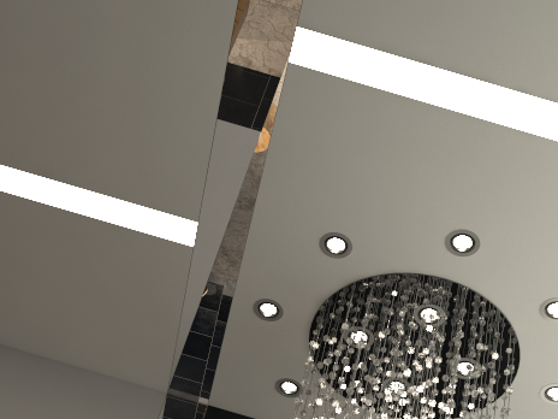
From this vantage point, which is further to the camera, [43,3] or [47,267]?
[47,267]

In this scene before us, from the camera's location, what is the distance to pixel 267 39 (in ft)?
17.4

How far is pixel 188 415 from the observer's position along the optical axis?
7062 millimetres

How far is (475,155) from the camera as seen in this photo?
547 centimetres

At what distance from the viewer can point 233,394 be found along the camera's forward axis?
704cm

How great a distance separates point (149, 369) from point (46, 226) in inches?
50.5

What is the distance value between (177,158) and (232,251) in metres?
0.69

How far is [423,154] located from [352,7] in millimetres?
865

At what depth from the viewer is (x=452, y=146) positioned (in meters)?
5.46

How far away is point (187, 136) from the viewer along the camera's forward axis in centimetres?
577

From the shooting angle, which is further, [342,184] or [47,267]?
[47,267]

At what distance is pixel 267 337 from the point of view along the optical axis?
6.62 m

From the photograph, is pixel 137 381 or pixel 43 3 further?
pixel 137 381

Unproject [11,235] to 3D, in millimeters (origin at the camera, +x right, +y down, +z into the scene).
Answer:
(-1662, 163, 6508)

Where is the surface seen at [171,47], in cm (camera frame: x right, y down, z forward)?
(-54, -79, 544)

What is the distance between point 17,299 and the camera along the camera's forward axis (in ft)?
22.5

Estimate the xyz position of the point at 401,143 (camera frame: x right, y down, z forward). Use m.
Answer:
(0.63, -0.32, 5.52)

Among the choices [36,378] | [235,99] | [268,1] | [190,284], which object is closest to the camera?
[268,1]

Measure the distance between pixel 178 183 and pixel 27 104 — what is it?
3.01ft

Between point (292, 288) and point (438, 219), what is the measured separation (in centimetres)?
104

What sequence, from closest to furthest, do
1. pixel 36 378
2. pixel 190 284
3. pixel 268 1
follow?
1. pixel 268 1
2. pixel 190 284
3. pixel 36 378

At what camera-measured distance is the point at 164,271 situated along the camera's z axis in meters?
6.43

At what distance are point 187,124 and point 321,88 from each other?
780mm
